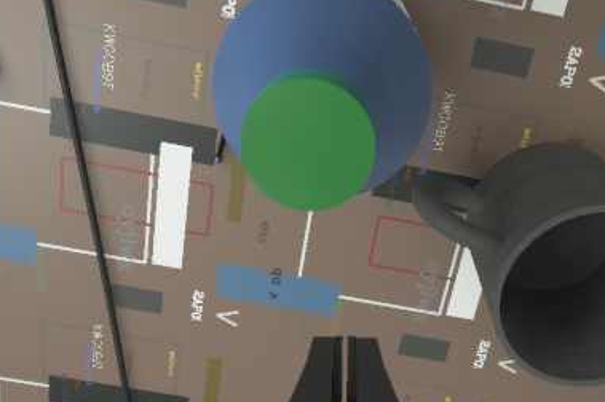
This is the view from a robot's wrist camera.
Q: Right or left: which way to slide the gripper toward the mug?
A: right
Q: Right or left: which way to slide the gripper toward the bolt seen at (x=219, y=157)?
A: left
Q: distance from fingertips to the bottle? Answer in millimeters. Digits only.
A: 54
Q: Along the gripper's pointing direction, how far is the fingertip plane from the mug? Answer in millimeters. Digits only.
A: 202
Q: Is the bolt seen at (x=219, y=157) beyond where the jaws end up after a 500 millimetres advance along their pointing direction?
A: no
